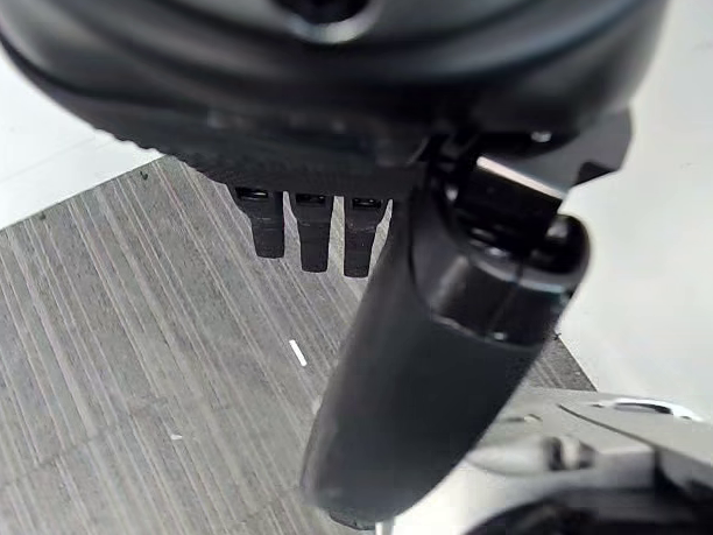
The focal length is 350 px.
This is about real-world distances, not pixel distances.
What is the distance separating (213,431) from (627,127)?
68.7 cm

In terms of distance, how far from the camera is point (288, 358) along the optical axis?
64.0 cm

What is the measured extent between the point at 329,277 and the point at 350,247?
0.551 metres

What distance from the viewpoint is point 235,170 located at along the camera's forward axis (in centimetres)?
7.3

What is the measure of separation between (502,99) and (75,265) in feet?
2.723

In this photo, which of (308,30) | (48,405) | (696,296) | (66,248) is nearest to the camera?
(308,30)

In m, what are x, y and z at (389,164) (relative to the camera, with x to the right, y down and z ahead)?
(0.006, -0.017, 0.058)

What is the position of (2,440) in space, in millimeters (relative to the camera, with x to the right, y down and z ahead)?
(-584, 285, 592)

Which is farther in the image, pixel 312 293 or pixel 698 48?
pixel 312 293

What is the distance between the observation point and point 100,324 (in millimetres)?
651

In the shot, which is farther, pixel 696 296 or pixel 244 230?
pixel 244 230

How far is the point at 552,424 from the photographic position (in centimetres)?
9.7

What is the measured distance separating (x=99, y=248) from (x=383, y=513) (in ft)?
2.576

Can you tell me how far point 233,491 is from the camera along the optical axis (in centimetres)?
57.7

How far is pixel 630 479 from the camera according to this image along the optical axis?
73mm

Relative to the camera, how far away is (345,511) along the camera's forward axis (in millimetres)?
81

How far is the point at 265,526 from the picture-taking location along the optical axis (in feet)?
1.842

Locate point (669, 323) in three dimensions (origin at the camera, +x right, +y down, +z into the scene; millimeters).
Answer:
(412, 74, 444)

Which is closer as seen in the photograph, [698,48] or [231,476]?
[698,48]

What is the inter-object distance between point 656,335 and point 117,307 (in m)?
0.874

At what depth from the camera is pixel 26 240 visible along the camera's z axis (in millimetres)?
688

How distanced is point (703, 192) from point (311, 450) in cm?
44.2

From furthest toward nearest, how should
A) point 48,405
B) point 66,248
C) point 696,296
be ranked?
point 66,248, point 48,405, point 696,296
